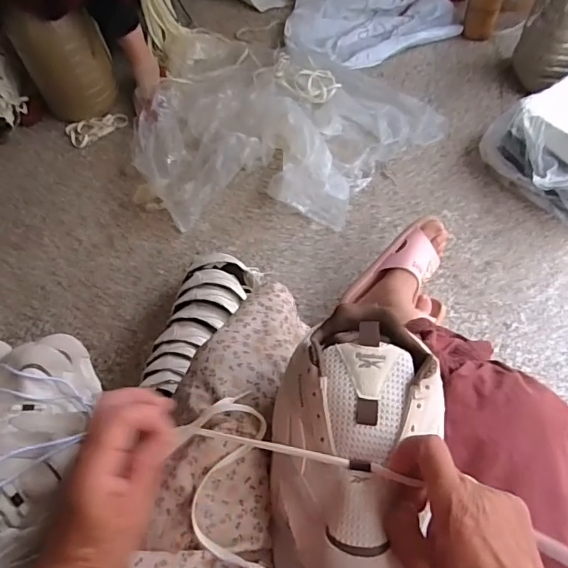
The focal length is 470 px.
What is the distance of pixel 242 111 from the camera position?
116.8 cm

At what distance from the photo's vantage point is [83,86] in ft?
3.99

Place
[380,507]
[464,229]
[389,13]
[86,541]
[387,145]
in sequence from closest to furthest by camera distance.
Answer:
[86,541] → [380,507] → [464,229] → [387,145] → [389,13]

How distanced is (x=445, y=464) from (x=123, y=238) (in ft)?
2.97

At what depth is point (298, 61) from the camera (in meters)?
1.29

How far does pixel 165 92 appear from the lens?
123.0 centimetres

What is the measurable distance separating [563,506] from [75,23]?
1294mm

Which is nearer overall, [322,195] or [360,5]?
[322,195]

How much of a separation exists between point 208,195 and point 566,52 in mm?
920

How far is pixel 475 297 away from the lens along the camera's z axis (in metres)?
0.92

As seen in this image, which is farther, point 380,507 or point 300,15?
point 300,15

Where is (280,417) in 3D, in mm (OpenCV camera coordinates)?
(-3, 112, 398)

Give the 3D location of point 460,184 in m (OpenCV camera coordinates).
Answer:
(0.408, -0.231, 1.095)

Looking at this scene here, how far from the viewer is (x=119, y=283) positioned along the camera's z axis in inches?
38.80

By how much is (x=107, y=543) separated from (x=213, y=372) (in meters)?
0.17

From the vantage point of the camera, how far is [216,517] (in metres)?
0.38

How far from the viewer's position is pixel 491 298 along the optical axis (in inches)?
36.29

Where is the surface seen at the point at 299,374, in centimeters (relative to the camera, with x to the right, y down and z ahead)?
(1.3, 7.3, 38.1)

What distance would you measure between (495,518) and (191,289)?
634 mm

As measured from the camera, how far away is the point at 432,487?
29.5 cm

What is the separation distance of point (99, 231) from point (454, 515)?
3.172 ft

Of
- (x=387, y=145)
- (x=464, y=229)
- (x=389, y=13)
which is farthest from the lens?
(x=389, y=13)
